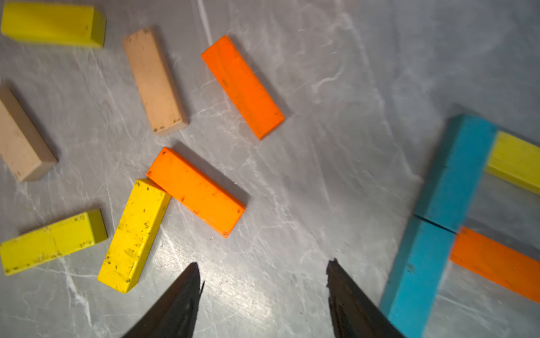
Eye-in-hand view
Question: Let me know the depth of the blue blocks @ (456, 172). Give it in mm.
Answer: Judging by eye, the blue blocks @ (456, 172) are 156 millimeters from the camera.

Question: What's the spatial distance between the blue blocks @ (456, 172) and the orange block @ (196, 191) (mm)?
Answer: Measured in 3D, the distance from the blue blocks @ (456, 172) to the orange block @ (196, 191) is 218 millimeters.

Question: Give the 3D distance separating pixel (202, 34) and pixel (284, 205). Give it in mm.
Answer: The estimated distance from pixel (284, 205) to pixel (202, 34) is 172 millimeters.

